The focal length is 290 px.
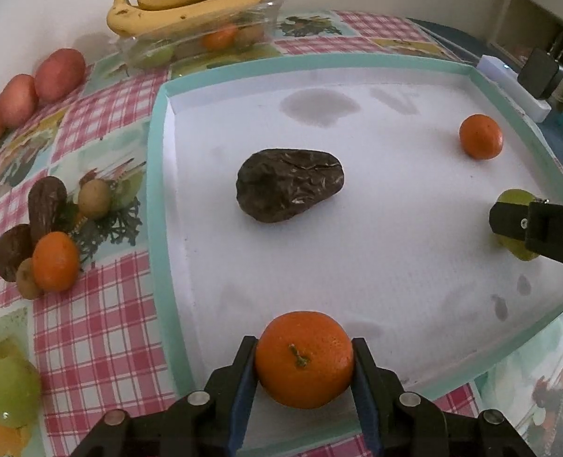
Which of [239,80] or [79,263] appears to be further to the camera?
[239,80]

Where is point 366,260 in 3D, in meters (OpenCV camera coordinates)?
(0.043, 0.016, 0.141)

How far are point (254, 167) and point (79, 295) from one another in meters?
0.127

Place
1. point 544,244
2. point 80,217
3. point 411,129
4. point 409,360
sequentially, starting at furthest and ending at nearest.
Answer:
point 411,129 → point 80,217 → point 409,360 → point 544,244

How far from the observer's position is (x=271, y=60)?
190 mm

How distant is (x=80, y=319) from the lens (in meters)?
0.131

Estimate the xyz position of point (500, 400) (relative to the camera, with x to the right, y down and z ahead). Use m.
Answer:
(0.119, 0.089, 0.100)

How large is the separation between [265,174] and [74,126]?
234 mm

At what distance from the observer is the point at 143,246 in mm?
152

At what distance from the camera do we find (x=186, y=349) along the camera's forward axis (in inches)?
4.57

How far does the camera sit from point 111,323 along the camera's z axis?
13.0 centimetres

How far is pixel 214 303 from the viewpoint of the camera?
0.432 feet

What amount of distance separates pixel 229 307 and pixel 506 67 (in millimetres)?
435

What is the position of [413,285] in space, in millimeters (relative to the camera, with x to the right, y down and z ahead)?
(67, 28, 134)

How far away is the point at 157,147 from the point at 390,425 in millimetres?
174

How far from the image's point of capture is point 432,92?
8.75 inches

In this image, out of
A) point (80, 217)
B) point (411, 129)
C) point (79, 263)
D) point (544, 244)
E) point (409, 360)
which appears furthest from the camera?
point (411, 129)

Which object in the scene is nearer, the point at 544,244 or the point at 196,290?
the point at 544,244

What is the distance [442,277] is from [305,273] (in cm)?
7.5

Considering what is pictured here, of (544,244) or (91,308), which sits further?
(91,308)

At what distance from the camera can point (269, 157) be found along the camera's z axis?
5.28 inches

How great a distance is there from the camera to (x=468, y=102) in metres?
0.223
